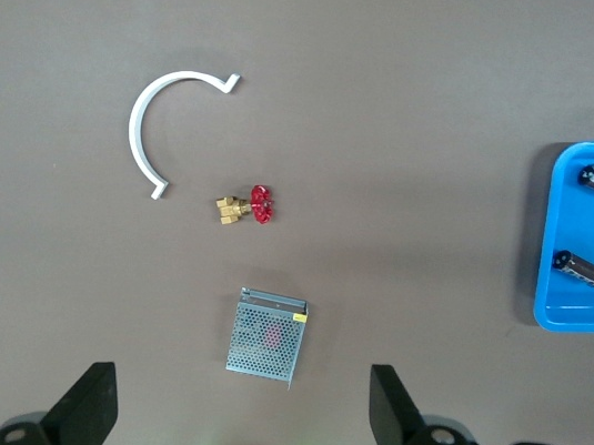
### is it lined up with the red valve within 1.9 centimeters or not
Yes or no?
No

